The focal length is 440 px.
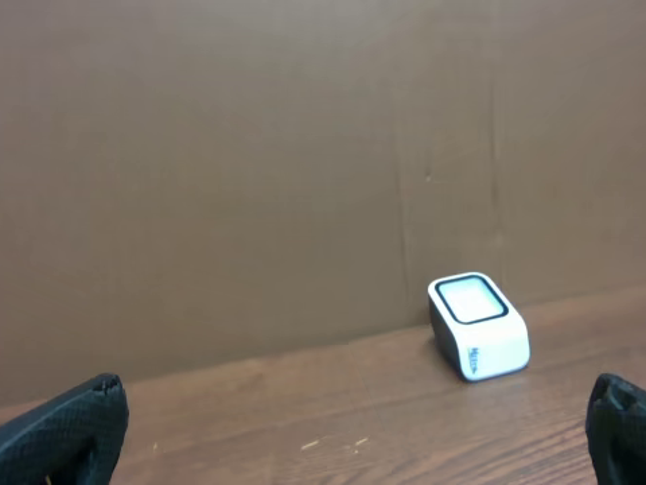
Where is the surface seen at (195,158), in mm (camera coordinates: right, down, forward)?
(-165, -110, 581)

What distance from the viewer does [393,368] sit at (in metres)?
0.562

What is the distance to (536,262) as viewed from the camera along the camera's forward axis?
2.137 ft

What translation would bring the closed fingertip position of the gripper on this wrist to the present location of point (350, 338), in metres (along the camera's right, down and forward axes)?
(0.037, 0.111, 0.563)

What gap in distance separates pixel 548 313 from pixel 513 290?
0.195 feet

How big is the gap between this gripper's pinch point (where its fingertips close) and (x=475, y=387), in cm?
45.7

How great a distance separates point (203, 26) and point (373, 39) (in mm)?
211

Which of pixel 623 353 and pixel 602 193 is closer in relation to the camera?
pixel 623 353

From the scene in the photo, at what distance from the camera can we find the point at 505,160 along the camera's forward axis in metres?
0.610

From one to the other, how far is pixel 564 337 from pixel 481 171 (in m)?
0.252

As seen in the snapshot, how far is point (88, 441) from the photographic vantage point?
0.085 metres

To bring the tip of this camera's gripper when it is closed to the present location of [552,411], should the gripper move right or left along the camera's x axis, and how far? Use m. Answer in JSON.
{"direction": "right", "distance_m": 0.232}

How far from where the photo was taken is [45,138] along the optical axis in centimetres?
56.5

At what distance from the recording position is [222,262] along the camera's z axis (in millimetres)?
618

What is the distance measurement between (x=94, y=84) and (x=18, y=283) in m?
0.286

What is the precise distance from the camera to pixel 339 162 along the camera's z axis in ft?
1.949

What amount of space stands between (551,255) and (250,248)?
0.452 m

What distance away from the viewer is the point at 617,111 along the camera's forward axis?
604 mm

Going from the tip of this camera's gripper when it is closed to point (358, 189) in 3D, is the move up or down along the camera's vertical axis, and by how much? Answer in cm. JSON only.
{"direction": "up", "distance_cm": 10.8}

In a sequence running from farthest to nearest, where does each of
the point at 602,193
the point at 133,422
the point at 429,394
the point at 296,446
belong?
the point at 602,193 → the point at 133,422 → the point at 429,394 → the point at 296,446

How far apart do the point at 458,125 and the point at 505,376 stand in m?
0.333

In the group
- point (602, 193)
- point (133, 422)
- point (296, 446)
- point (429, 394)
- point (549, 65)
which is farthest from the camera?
point (602, 193)

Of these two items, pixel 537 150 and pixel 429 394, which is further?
pixel 537 150

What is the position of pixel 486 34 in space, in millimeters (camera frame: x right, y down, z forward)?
(218, -277, 566)

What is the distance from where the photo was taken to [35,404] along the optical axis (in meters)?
0.619

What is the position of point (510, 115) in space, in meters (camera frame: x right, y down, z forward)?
(0.263, -0.178, 0.595)
